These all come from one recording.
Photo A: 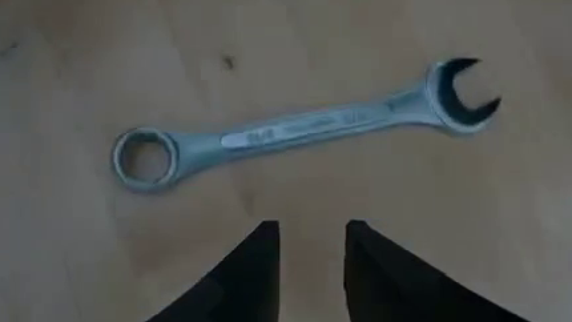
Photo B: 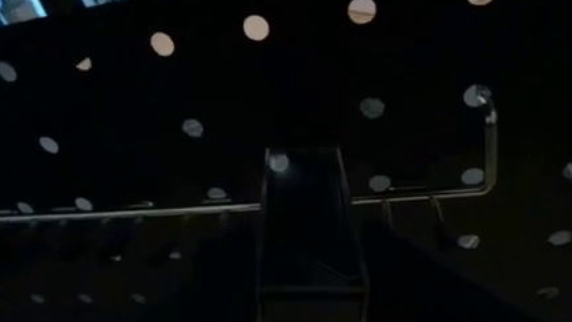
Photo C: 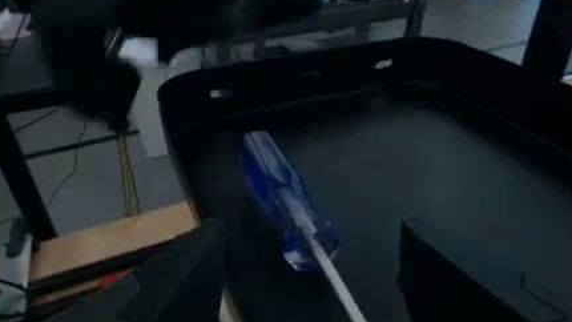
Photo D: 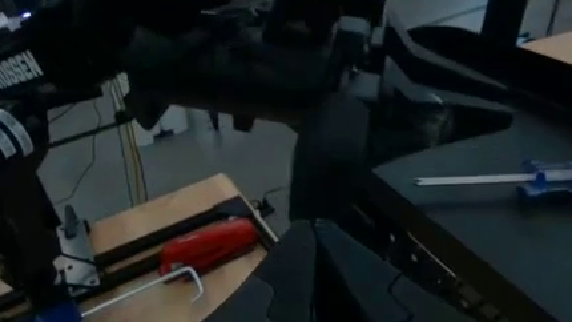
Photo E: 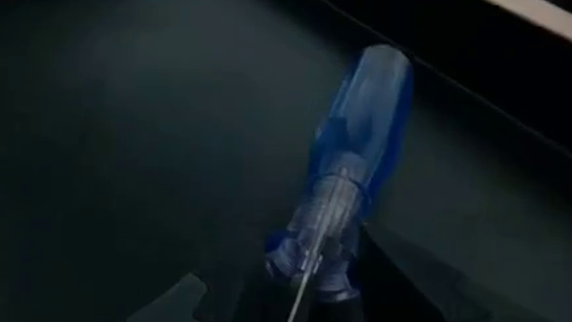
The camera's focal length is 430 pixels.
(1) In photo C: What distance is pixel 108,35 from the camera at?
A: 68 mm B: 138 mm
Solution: B
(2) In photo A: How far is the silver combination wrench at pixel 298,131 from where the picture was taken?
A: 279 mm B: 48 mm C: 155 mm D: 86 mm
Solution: C
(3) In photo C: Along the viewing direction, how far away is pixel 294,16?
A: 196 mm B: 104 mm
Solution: A
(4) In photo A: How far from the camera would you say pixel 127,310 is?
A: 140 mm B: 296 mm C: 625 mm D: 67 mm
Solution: A
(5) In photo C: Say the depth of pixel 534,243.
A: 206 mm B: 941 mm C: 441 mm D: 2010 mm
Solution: A
